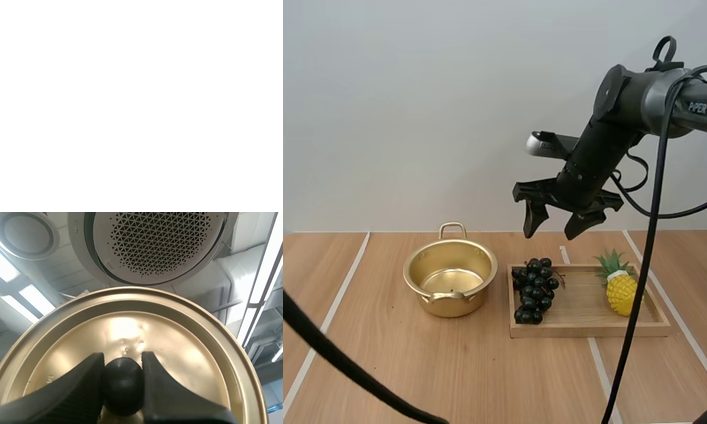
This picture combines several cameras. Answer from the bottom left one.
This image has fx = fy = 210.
> What's the z-distance of the point at (260, 353) from the camera? Answer in a sentence.
Relative to the camera, the point at (260, 353) sits at a depth of 16 ft.
> depth from camera for the point at (211, 234)
Answer in a sentence.
The camera sees the point at (211, 234) at a depth of 4 ft.
> What's the range from the camera to the point at (25, 237)? Answer in a sentence.
The distance from the camera to the point at (25, 237) comes out to 4 ft.
> Between the point at (258, 306) and the lid @ (197, 345), which is at greater depth? Answer in a sentence.
For the point at (258, 306) versus the lid @ (197, 345), the deeper object is the point at (258, 306).
> Any idea how far the point at (163, 387) is from the point at (23, 274)? Answer in a sentence.
Between the point at (163, 387) and the point at (23, 274), the distance is 5 ft.
> Distance of the point at (23, 274) from the lens? Answer in a sentence.
Seen from the camera, the point at (23, 274) lies at a depth of 4 ft.
